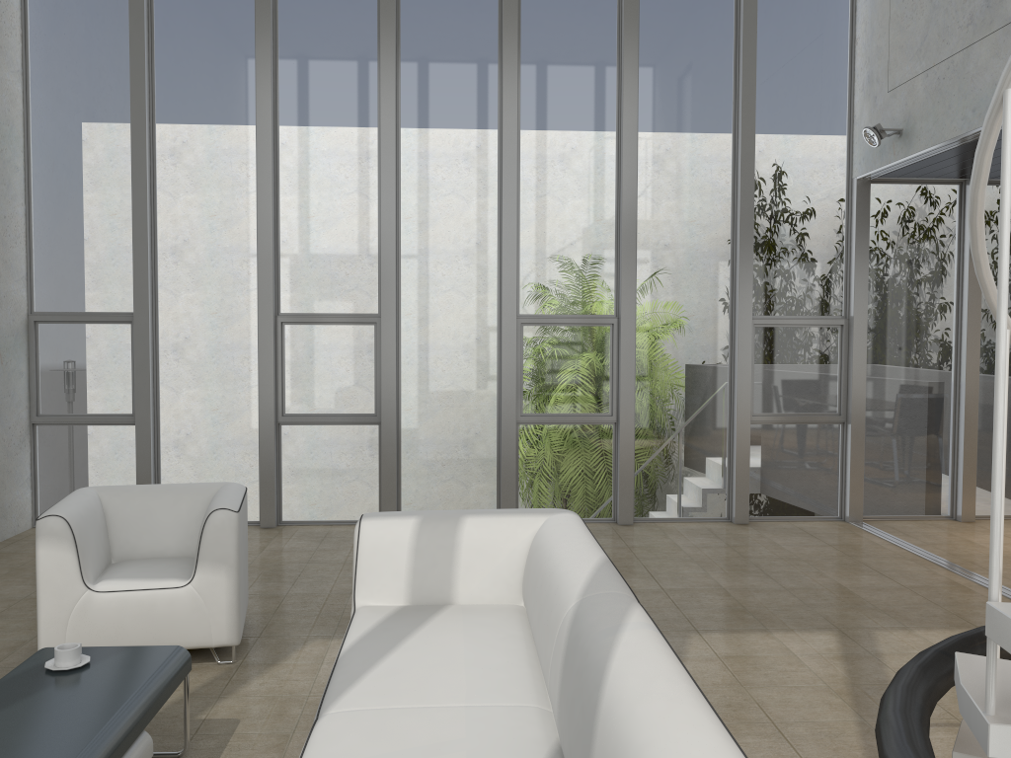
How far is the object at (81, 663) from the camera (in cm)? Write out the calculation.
Edge pixels: (44, 666), (90, 659)
Real size ≈ 15.0 cm
Size in pixels = √((90 - 44)² + (666 - 659)²) = 47 px
Focal length ≈ 880 px
Distance from the camera = focal length · real size / size in pixels = 880 · 15.0 / 47 = 280.9 cm
